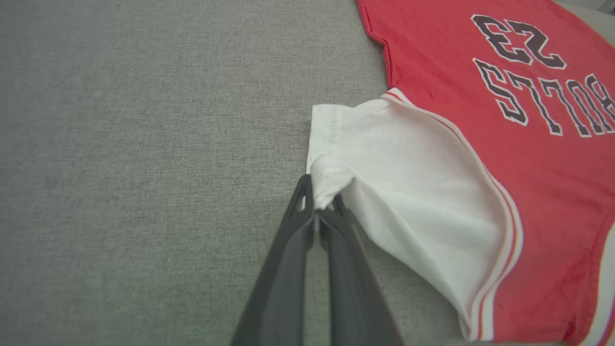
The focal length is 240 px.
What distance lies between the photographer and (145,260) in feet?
0.361

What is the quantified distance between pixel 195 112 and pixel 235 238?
0.083 m

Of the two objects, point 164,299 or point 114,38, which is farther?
point 114,38

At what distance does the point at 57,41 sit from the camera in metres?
0.168

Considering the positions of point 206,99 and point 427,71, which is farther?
point 427,71

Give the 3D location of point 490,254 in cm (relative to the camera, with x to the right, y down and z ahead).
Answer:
(9.5, 4.6, 11.8)

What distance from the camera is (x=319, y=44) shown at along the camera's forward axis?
189 mm

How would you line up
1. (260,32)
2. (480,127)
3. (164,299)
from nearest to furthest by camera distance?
(164,299) → (480,127) → (260,32)

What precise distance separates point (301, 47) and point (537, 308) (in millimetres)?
224

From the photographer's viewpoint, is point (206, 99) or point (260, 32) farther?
point (260, 32)

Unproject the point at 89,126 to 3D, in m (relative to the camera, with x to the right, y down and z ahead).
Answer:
(-0.130, -0.023, 0.135)

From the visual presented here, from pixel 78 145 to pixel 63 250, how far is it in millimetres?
59

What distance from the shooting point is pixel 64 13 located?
0.610 feet

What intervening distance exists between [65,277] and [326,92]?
0.175 meters

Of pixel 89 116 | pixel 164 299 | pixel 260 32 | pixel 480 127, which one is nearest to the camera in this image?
pixel 164 299

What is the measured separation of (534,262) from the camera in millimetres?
123

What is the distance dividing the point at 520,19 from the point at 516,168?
9.26 inches

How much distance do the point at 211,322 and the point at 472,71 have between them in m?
0.252

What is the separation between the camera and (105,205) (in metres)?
0.117

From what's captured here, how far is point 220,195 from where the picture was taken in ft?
0.414

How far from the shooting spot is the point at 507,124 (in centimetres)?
17.2

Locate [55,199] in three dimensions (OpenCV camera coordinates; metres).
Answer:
(-0.130, 0.018, 0.115)

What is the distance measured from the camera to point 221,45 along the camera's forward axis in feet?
0.580
